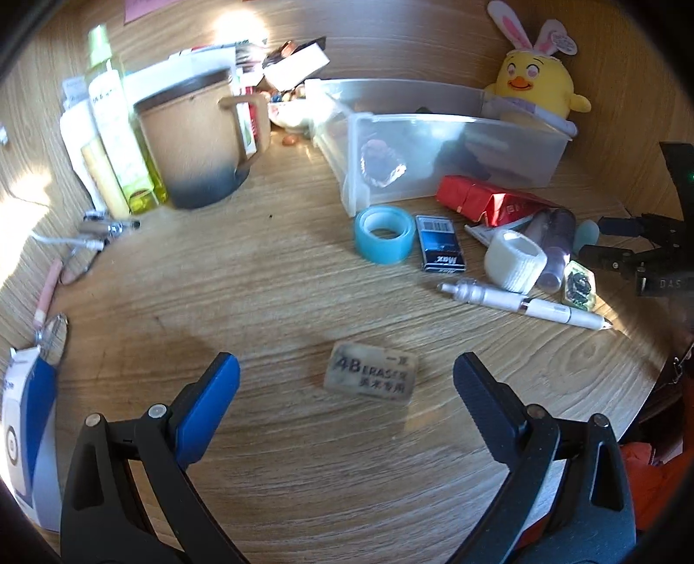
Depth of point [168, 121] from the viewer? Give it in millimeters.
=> It's 136 millimeters away.
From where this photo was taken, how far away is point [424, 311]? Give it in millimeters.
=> Looks like 142 millimeters.
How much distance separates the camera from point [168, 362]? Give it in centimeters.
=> I'd say 12.2 centimeters.
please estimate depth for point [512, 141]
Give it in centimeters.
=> Roughly 17.4 centimeters from the viewpoint.
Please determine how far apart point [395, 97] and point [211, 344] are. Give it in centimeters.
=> I get 31.9 centimeters.
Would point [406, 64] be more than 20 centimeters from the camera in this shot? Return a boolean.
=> True
